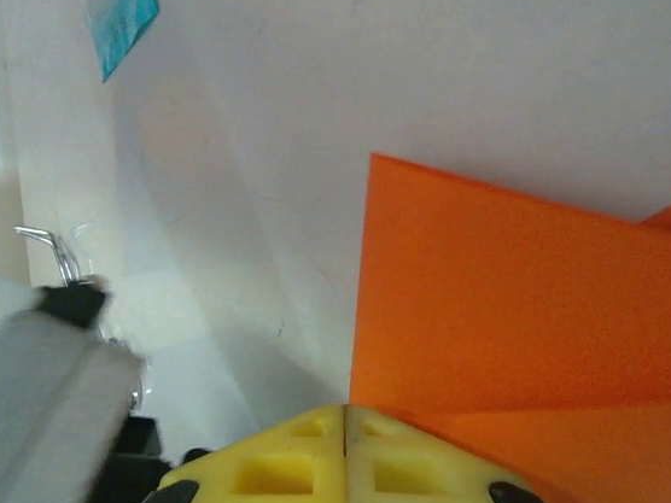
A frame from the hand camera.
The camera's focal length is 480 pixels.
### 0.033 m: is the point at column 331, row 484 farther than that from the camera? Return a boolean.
True

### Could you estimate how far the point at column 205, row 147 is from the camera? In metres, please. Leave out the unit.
0.187

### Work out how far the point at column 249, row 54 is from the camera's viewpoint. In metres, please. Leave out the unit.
0.156

